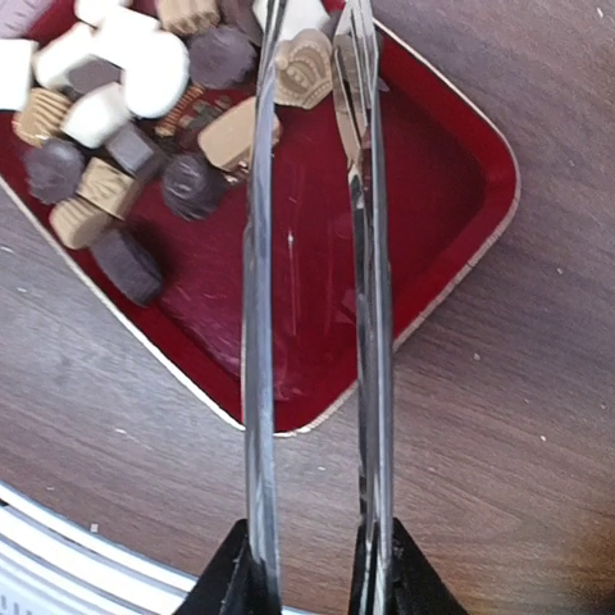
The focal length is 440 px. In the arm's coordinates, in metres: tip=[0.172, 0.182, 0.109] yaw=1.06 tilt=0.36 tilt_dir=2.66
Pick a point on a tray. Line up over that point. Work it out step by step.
Tray: at (451, 163)
Spot straight below the gripper: (319, 427)
Error right in the image ≈ 0.062 m
Error up in the image ≈ 0.113 m
Image right, in the arm's axes = (cos(yaw), sin(yaw)) = (cos(1.06), sin(1.06)) = (0.489, 0.872)
Image up, in the arm's axes = (-sin(yaw), cos(yaw)) = (-0.872, 0.489)
Move = error right × image right + error up × image up = 0.062 × (0.489, 0.872) + 0.113 × (-0.872, 0.489) = (-0.068, 0.109) m
Goal = tip + move = (0.172, 0.182) + (-0.068, 0.109) = (0.104, 0.291) m
Distance to move = √((-0.068)² + 0.109²) = 0.128 m
Lined up to begin with (within 0.02 m)? 0.128 ≥ 0.02, so no
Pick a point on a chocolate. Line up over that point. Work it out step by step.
Chocolate: at (221, 51)
Spot straight below the gripper: (319, 427)
Error right in the image ≈ -0.038 m
Error up in the image ≈ 0.156 m
Image right, in the arm's axes = (cos(yaw), sin(yaw)) = (cos(1.06), sin(1.06)) = (0.489, 0.872)
Image up, in the arm's axes = (-sin(yaw), cos(yaw)) = (-0.872, 0.489)
Move = error right × image right + error up × image up = -0.038 × (0.489, 0.872) + 0.156 × (-0.872, 0.489) = (-0.155, 0.043) m
Goal = tip + move = (0.172, 0.182) + (-0.155, 0.043) = (0.017, 0.225) m
Distance to move = √((-0.155)² + 0.043²) = 0.161 m
Lined up to begin with (within 0.02 m)? 0.161 ≥ 0.02, so no
